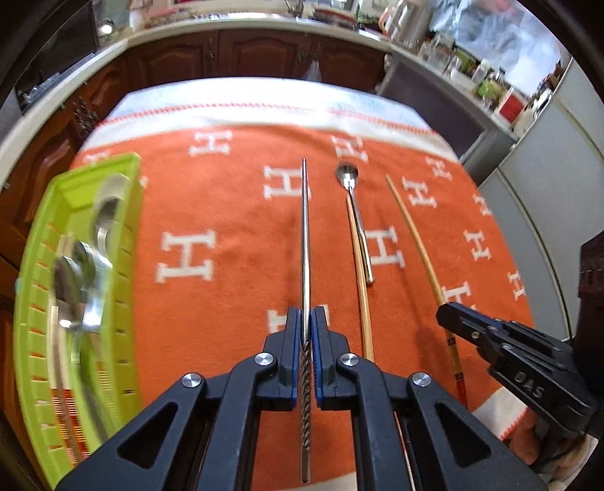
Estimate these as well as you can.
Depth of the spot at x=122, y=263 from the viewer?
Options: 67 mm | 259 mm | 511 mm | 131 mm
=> 131 mm
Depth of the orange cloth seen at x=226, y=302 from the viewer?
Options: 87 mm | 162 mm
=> 162 mm
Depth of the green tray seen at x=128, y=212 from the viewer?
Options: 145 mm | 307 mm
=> 145 mm
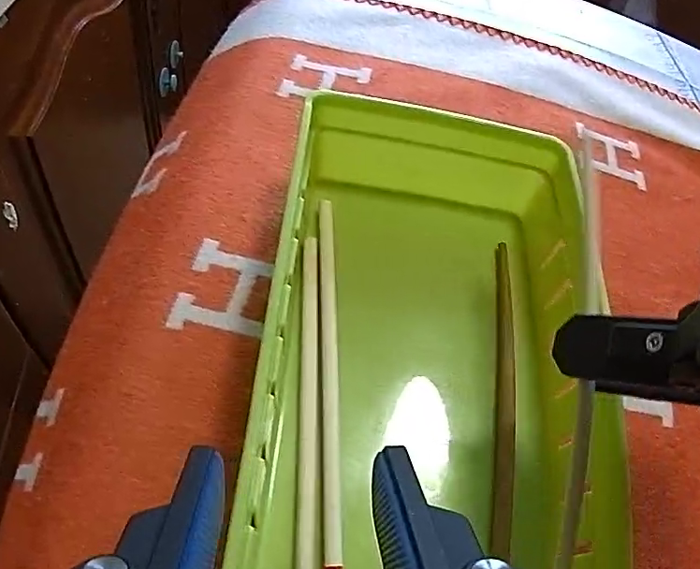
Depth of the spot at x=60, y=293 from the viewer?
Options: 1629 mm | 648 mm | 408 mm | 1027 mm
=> 408 mm
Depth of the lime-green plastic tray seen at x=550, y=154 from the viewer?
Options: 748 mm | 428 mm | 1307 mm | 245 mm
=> 245 mm
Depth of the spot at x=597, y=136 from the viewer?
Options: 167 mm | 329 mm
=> 329 mm
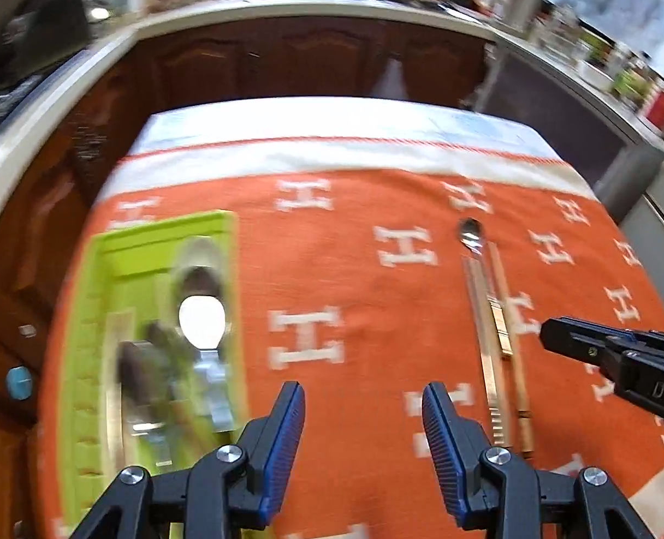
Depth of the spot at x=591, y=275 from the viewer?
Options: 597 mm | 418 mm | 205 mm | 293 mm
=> 293 mm
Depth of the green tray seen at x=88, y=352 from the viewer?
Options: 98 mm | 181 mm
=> 181 mm
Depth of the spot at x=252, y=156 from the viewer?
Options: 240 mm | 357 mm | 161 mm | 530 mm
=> 357 mm
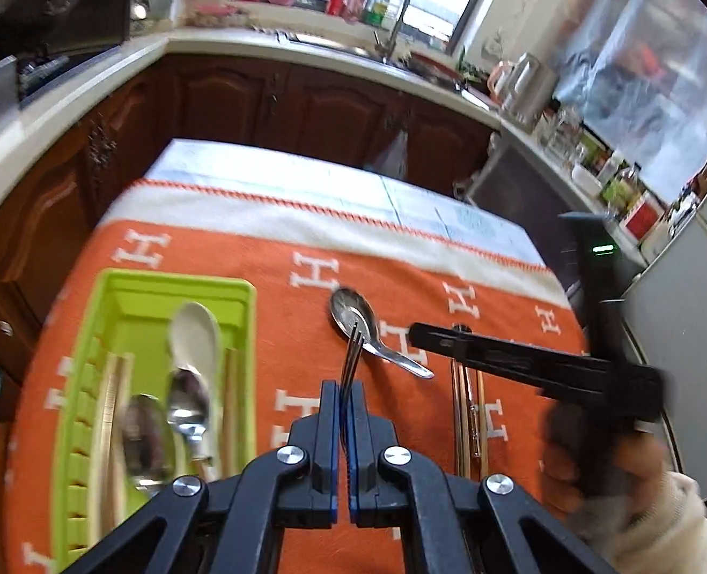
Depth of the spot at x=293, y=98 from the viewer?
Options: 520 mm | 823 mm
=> 823 mm
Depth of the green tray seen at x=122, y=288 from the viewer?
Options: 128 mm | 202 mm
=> 202 mm
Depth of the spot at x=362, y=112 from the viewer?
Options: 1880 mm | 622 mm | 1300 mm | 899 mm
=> 899 mm
